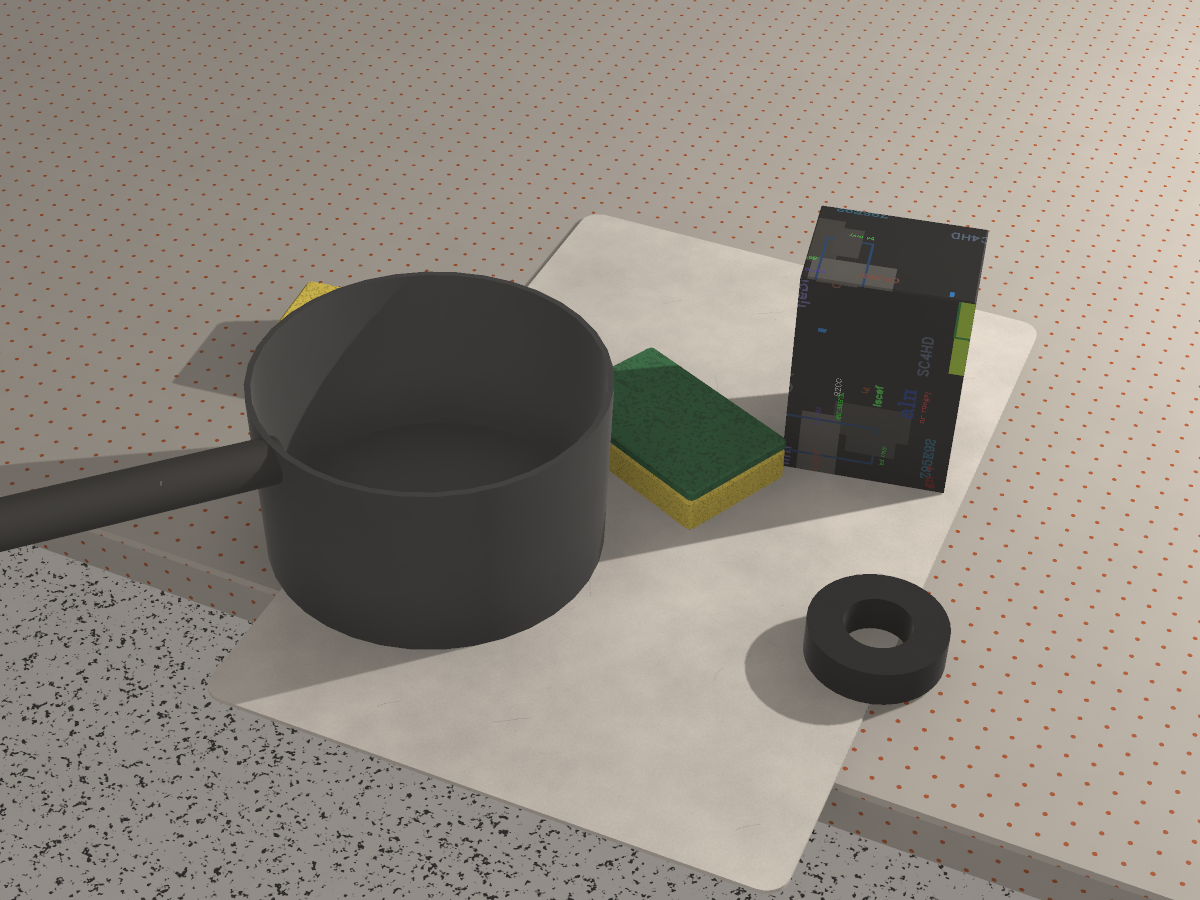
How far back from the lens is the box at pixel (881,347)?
38.4 inches.
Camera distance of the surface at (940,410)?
39.0 inches.
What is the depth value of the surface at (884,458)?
40.0 inches.
